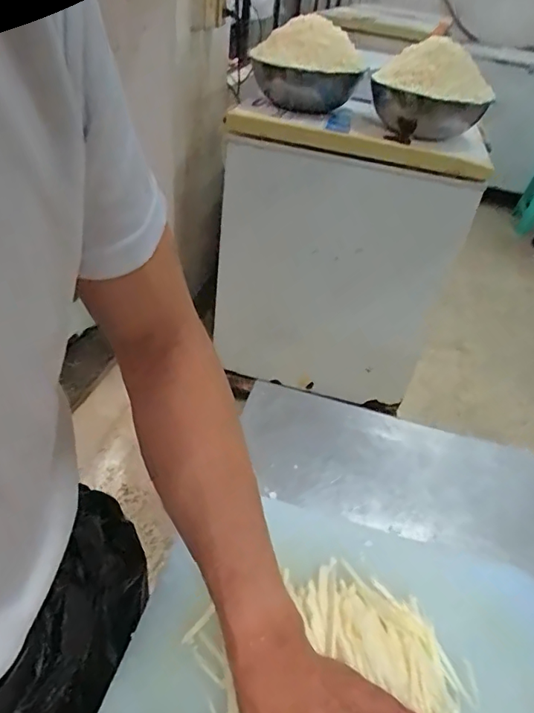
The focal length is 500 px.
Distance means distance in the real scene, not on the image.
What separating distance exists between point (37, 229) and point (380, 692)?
1.106 ft

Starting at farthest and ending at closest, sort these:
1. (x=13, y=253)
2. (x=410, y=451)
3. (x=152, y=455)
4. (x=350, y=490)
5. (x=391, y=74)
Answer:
(x=391, y=74), (x=410, y=451), (x=350, y=490), (x=152, y=455), (x=13, y=253)

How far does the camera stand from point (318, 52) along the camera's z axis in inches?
48.34

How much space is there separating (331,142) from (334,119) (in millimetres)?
57

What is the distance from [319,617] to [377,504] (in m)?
0.188

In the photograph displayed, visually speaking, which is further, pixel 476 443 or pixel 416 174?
pixel 416 174

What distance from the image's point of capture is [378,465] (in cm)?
59.6

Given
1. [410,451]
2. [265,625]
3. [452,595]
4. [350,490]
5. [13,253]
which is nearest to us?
[13,253]

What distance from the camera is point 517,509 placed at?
56.6 cm

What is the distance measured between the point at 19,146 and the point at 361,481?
1.576ft

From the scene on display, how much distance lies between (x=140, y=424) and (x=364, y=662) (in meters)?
0.234

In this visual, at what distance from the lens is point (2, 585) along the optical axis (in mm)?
270

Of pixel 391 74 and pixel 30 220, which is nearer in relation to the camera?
pixel 30 220

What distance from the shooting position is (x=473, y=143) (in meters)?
1.285

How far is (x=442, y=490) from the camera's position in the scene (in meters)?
0.581

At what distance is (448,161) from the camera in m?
1.248

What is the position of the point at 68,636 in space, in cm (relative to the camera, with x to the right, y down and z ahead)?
(-13.7, 19.3, 34.9)

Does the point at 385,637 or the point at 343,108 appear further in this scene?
the point at 343,108

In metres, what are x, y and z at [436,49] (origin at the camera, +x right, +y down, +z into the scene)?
(0.375, -0.677, 1.114)

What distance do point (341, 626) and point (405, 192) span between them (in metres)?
1.149

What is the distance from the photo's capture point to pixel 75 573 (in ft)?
1.251

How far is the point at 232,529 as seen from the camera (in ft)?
1.144

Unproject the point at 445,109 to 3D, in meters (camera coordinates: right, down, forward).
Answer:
(0.463, -0.641, 1.308)
